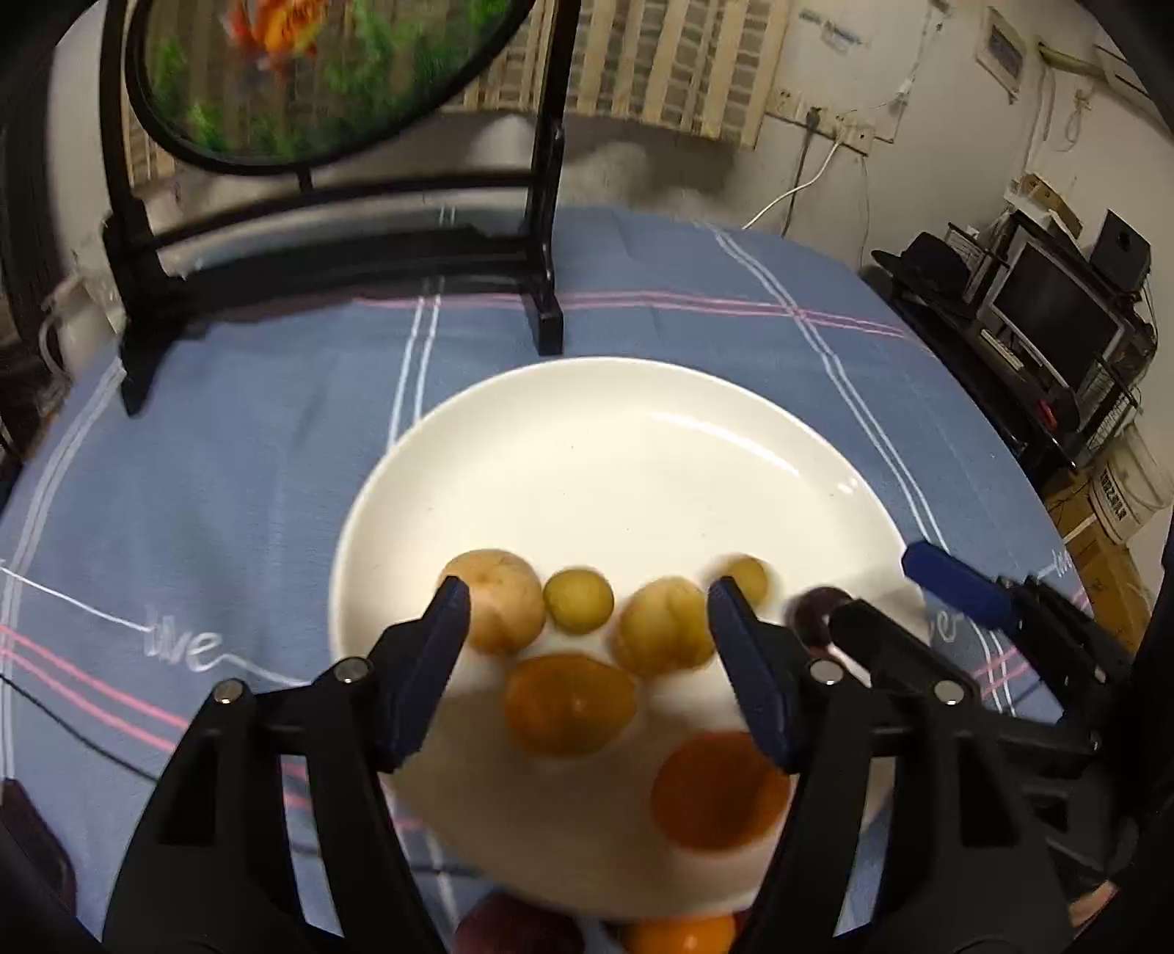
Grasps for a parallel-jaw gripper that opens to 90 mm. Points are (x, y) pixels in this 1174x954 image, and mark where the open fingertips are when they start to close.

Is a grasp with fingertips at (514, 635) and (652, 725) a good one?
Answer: No

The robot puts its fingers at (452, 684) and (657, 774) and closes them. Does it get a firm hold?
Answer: Yes

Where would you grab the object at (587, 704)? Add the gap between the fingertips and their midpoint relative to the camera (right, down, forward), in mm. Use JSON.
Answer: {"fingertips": [[480, 715], [650, 707]], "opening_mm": 61, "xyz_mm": [-7, 87, 141]}

